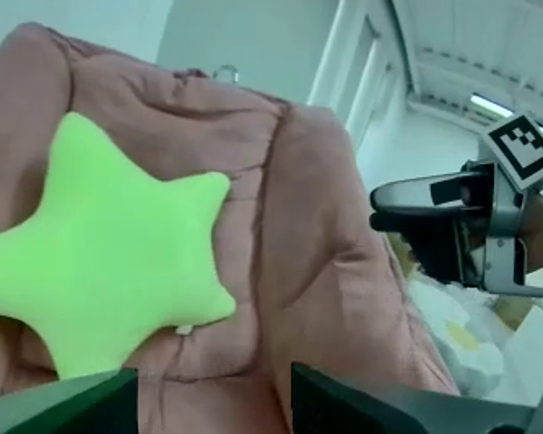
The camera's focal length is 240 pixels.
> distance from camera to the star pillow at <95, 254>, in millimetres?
Roughly 187 millimetres.
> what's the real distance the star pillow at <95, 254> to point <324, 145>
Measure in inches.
Roughly 15.7 inches.
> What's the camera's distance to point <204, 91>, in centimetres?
Roughly 38.0 centimetres.
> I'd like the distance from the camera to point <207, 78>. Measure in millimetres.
Roughly 405 millimetres.
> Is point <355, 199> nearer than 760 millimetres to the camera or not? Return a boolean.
True
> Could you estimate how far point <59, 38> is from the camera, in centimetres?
Roughly 26.8 centimetres.
